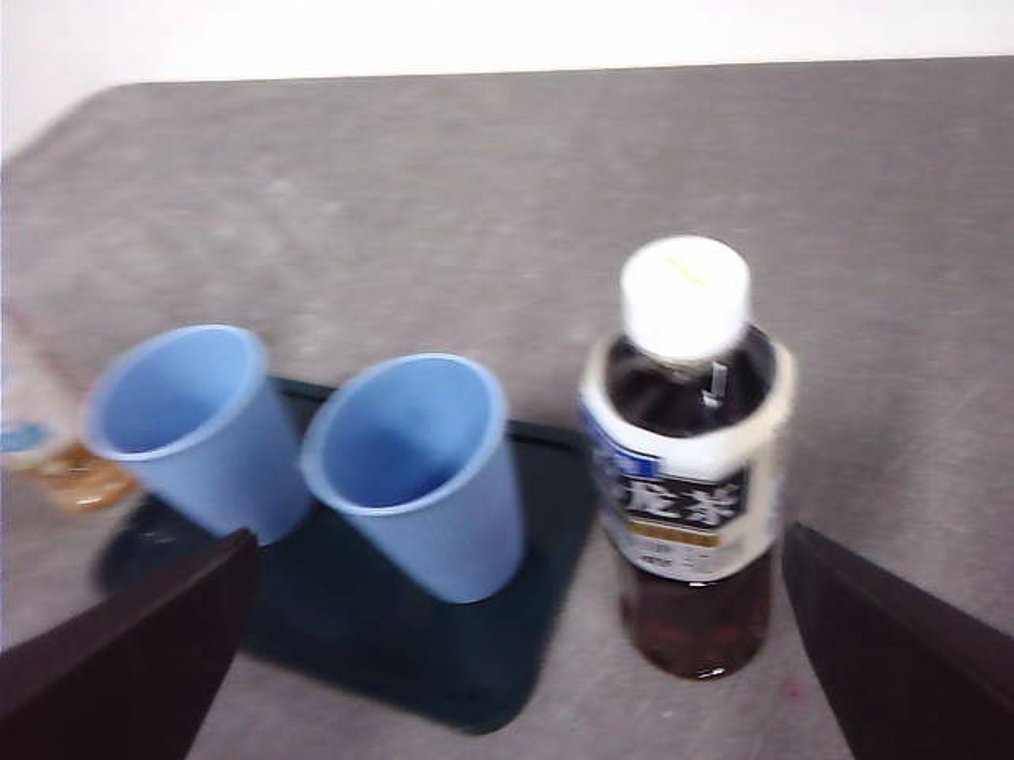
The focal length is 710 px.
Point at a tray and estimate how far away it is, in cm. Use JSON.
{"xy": [336, 616], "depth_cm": 35.7}
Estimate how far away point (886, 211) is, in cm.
47.9
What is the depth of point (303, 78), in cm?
80.0
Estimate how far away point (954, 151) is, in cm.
50.6
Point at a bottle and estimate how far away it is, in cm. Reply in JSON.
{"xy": [688, 395], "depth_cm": 19.1}
